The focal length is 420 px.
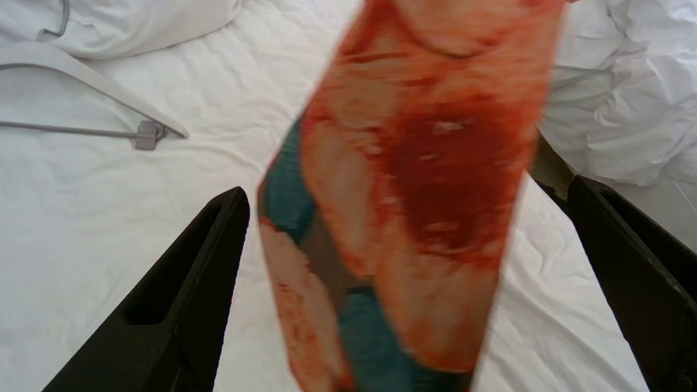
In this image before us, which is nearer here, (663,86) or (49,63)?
(49,63)

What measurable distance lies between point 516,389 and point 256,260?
1.301ft

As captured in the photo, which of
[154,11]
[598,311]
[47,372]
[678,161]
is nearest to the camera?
[47,372]

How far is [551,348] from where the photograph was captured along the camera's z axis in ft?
1.853

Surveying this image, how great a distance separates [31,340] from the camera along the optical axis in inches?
19.87

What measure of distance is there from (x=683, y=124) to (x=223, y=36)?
0.993 metres

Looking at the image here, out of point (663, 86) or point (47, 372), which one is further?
point (663, 86)

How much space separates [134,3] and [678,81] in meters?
1.081

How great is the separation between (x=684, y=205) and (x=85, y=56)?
1288 millimetres

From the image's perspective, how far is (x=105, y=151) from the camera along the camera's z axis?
26.32 inches

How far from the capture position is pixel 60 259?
1.853ft

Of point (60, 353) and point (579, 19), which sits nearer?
point (60, 353)

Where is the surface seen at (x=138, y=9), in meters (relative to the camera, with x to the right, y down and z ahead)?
(-0.355, -0.315, 0.736)

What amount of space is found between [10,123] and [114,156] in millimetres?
162

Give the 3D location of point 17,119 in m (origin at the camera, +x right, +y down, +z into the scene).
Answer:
(-0.511, -0.118, 0.673)

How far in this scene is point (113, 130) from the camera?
0.692 metres

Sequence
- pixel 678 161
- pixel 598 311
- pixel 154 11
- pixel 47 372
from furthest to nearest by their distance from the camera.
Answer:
pixel 678 161 → pixel 154 11 → pixel 598 311 → pixel 47 372

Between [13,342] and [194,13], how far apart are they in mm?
601

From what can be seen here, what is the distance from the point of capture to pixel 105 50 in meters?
0.732

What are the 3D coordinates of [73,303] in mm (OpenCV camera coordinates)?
(-347, 136, 536)

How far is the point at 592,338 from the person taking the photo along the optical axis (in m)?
0.576

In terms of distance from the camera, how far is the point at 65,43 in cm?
70.5

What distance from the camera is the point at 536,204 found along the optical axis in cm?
71.3
